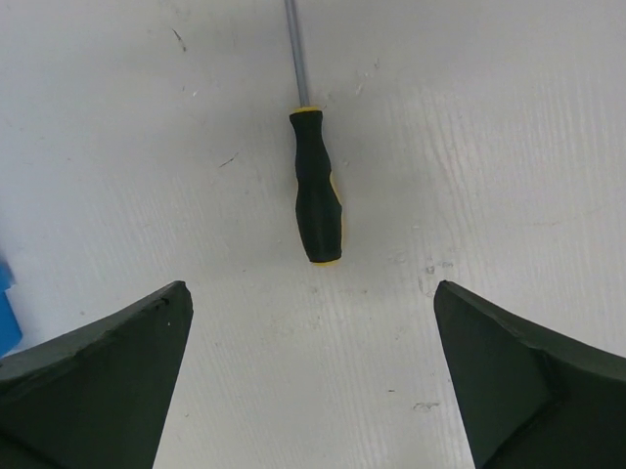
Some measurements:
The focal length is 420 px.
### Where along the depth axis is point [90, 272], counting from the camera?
27.0 centimeters, roughly.

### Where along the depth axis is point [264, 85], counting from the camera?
22.8 centimeters, roughly.

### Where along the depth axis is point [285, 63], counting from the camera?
22.4 centimeters, roughly.

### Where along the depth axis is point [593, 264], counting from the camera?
23.5 centimeters, roughly.

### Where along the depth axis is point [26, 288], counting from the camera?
27.8 centimeters, roughly.

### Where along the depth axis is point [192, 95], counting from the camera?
23.4 centimeters, roughly.

